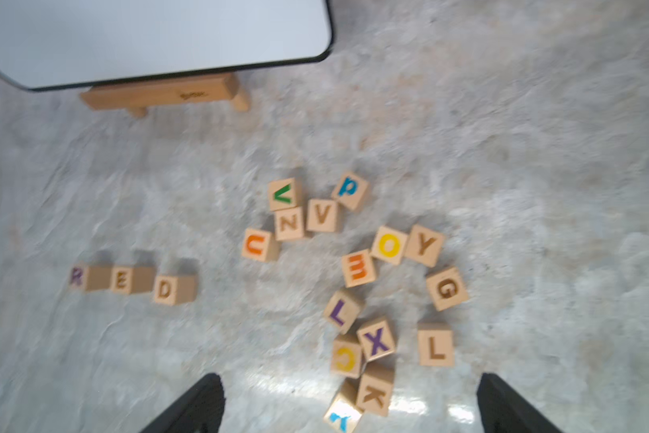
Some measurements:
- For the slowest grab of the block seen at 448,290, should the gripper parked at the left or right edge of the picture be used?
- Left.
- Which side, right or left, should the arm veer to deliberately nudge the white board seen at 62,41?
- Left.
